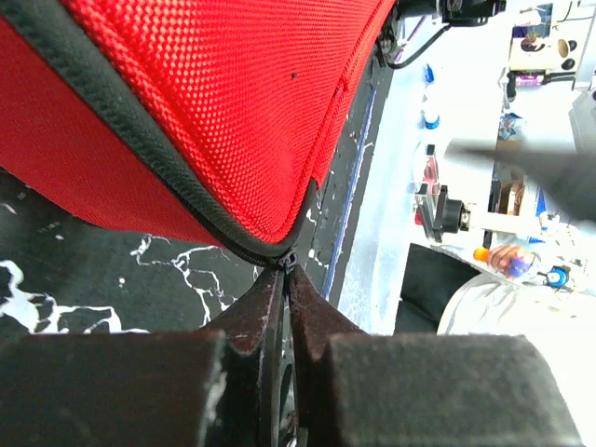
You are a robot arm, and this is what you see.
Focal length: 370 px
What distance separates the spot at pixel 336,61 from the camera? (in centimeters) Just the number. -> 14.8
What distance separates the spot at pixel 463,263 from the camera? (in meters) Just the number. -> 1.151
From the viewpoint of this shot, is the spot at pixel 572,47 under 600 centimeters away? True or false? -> True
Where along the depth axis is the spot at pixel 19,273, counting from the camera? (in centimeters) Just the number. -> 13.9
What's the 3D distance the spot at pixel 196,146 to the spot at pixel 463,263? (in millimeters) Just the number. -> 1219
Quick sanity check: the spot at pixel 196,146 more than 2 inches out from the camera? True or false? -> True
